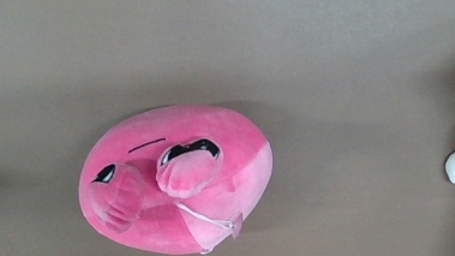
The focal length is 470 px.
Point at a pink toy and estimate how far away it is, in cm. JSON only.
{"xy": [173, 180], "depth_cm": 33.9}
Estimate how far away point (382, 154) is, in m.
0.529
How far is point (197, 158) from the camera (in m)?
0.341
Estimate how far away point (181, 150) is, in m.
0.354
